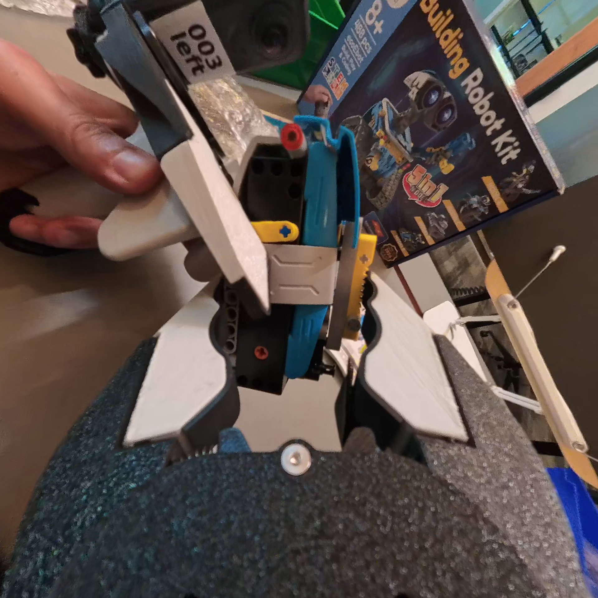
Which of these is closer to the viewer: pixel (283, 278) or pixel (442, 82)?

pixel (283, 278)

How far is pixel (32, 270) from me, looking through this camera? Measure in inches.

~6 in

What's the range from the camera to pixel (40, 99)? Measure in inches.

~4 in

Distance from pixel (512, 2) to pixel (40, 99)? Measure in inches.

~165 in

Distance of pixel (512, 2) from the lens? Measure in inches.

~95 in

